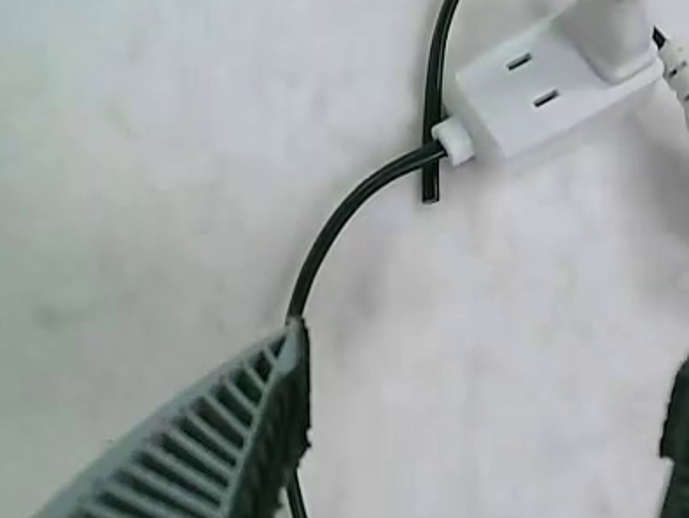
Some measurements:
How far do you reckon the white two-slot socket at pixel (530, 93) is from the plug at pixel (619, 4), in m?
0.029

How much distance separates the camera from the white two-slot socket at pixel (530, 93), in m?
0.186

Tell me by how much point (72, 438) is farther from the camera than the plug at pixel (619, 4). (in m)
0.029

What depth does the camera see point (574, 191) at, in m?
0.201

